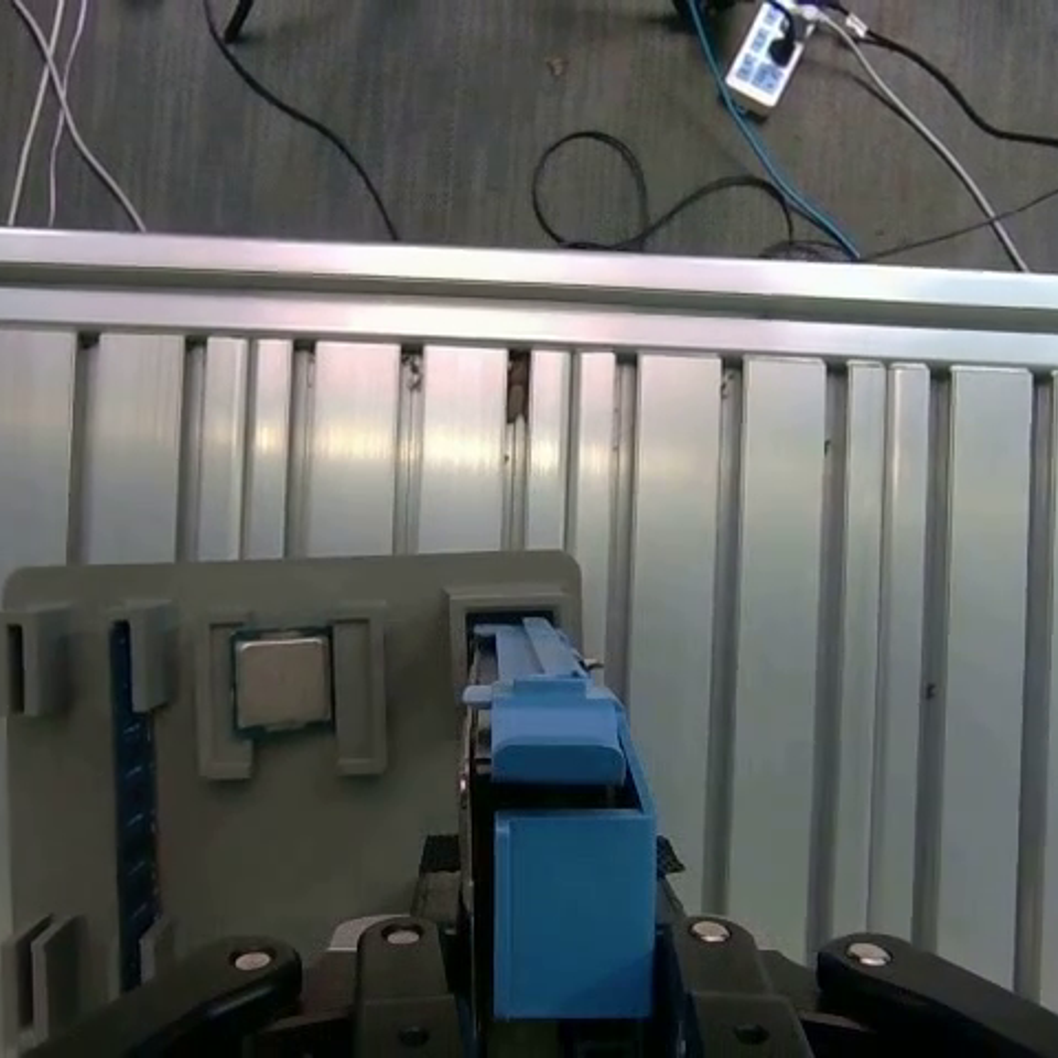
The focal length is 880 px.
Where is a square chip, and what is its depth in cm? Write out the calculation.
Location: (281, 682)
Edges: (280, 633), (283, 730)
Size in pixels = √((283 - 280)² + (730 - 633)²) = 97 px
Real size ≈ 3.4 cm
Distance from the camera = focal length · real size / size in pixels = 880 · 3.4 / 97 = 30.8 cm
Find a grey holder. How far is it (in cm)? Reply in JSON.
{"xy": [338, 607], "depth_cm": 30.7}
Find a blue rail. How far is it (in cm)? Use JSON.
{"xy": [556, 739], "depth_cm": 11.9}
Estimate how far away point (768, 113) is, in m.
1.19
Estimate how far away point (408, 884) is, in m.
0.31
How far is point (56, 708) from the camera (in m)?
0.30
